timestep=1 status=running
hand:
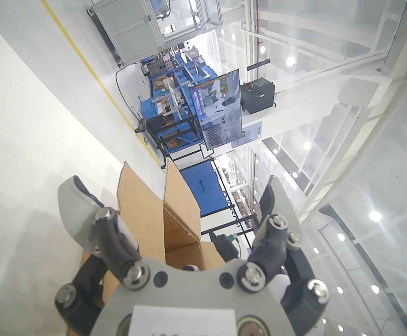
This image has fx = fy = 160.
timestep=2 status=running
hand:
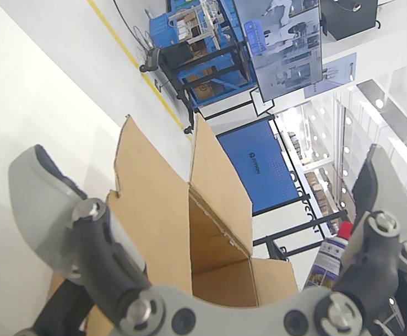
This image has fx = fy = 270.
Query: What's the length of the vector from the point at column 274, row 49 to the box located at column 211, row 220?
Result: 301 centimeters
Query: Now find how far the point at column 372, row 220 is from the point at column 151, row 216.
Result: 16 centimeters
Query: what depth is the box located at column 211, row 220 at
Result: 39 centimeters
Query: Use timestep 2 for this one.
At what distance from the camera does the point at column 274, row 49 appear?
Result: 289 centimeters
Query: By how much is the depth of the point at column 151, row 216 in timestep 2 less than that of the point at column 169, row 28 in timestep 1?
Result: 297 centimeters
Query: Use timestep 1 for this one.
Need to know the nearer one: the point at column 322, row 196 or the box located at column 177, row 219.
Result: the box located at column 177, row 219
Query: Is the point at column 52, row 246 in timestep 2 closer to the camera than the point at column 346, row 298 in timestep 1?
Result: yes
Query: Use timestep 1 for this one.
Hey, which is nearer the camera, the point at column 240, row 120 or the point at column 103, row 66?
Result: the point at column 103, row 66
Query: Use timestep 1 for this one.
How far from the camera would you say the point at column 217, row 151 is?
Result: 401 centimeters
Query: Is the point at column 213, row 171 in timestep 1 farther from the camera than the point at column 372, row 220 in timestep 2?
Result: yes
